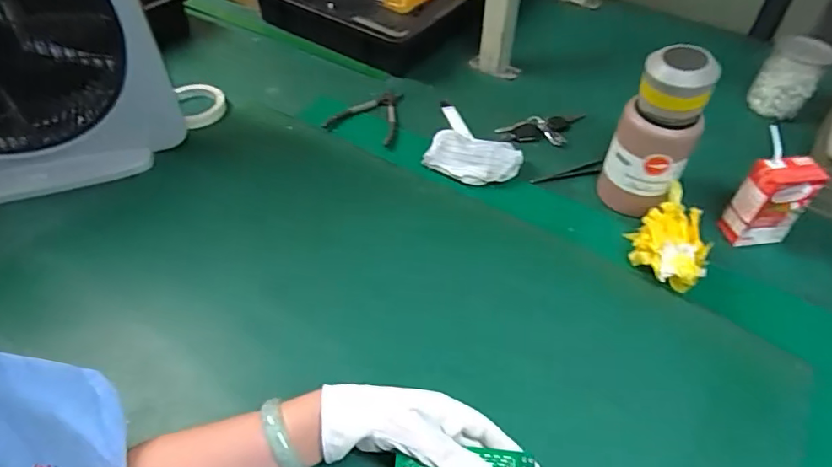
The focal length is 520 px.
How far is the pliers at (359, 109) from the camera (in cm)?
79.7
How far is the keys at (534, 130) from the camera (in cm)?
78.9
